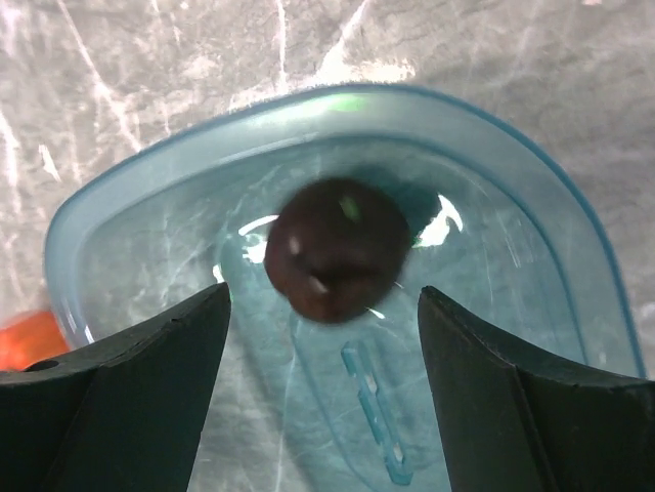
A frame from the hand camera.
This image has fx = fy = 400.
Relative to my fingers, the knobbly orange toy food seen at (31, 337) is on my left.
For the fingertips to be even with the knobbly orange toy food seen at (31, 337), the arm must advance 0.068 m.
